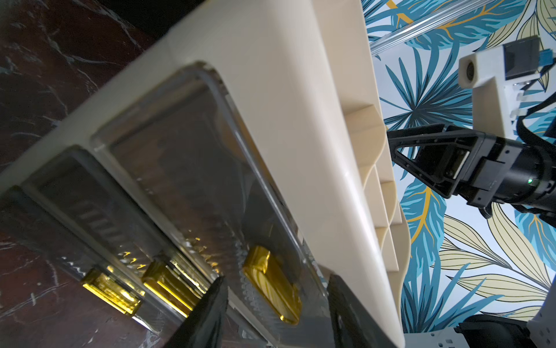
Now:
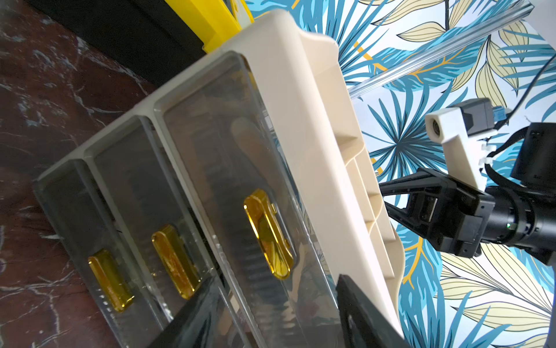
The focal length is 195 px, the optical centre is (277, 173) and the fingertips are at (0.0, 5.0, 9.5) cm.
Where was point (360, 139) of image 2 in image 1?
[376, 107]
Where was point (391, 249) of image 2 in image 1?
[397, 235]
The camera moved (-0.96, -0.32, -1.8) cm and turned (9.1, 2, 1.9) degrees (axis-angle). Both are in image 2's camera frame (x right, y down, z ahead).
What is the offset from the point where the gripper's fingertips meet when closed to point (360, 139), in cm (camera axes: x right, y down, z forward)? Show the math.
Same point in image 1: (376, 107)
Lens distortion: small
Without the rotation = (376, 107) rotated by (-9.1, -2, -1.9) degrees = (362, 138)
Shift in x = 362 − 360 = 2 px, too small to triangulate
Estimated depth ≈ 23.0 cm
Right of the camera ≈ 9.8 cm
Down from the camera ≈ -3.7 cm
From the fingertips = (right, down, depth) − fingertips = (9.8, -3.7, 23.0) − (0.0, 5.0, 9.5) = (9.8, -8.7, 13.5) cm
Between the fingers? no
